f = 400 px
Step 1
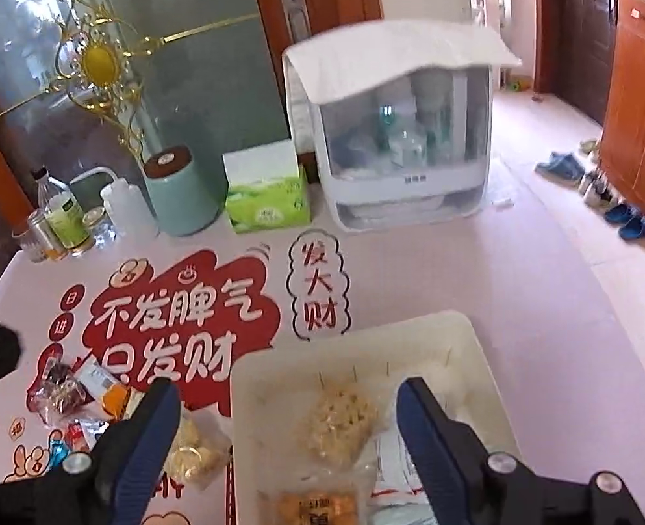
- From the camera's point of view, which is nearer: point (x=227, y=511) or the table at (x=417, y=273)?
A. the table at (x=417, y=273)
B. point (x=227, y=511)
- B.
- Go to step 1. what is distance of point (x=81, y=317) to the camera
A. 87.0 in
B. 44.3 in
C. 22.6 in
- C.
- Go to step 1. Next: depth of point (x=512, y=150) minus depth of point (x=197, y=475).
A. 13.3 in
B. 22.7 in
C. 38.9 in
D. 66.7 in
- D.
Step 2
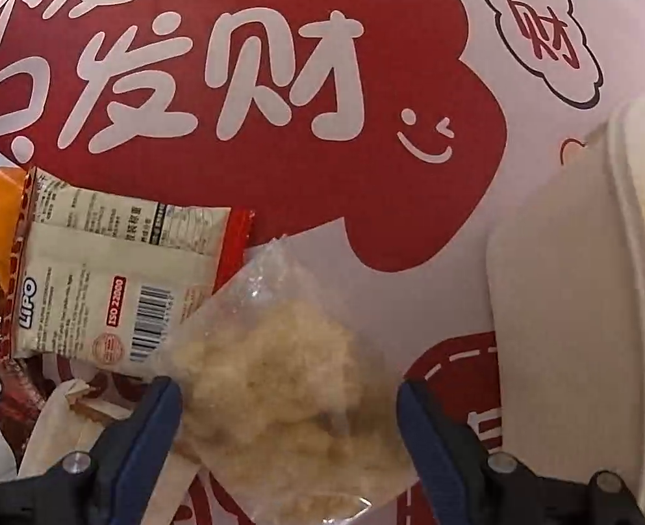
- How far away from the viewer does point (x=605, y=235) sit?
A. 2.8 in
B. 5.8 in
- A.
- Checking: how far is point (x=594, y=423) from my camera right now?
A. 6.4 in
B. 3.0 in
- B.
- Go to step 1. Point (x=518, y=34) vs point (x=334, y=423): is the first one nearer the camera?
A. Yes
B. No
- B.
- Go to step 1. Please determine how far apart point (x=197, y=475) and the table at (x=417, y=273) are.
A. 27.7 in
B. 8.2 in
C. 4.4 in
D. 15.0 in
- D.
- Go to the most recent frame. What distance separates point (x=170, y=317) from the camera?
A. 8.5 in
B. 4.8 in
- B.
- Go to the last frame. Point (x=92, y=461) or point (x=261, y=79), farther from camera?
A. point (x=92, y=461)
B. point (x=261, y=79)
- B.
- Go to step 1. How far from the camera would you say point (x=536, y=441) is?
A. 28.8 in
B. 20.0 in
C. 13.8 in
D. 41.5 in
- C.
